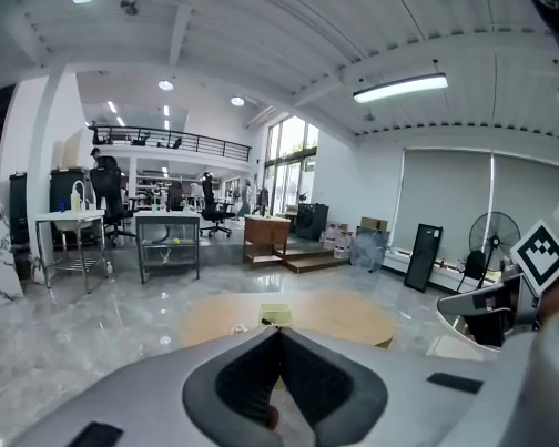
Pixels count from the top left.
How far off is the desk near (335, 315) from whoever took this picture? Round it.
73 cm
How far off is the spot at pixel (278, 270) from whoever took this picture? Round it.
246 cm
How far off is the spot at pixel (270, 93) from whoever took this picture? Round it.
233 cm
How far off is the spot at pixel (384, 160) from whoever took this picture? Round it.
327 cm
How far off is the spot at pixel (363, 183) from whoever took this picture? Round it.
365 cm
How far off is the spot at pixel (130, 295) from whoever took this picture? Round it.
122 cm
